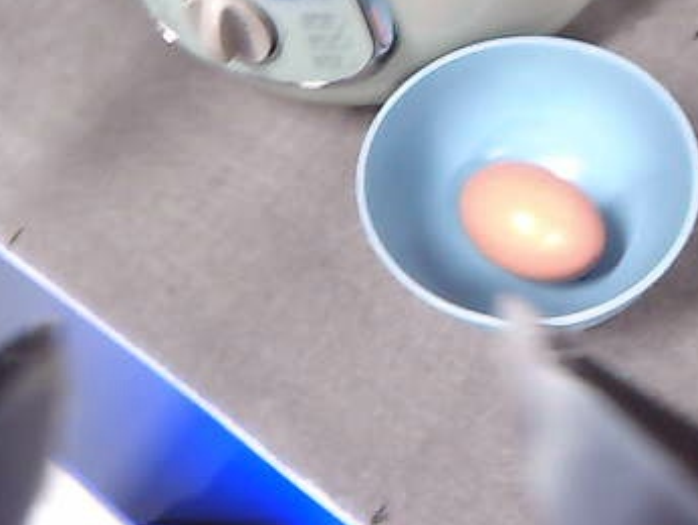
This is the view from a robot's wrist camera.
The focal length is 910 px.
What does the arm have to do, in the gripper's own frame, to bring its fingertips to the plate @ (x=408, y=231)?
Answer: 4.7 cm to the right / 8.2 cm down / 21.2 cm forward
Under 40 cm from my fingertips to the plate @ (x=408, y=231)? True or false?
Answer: true
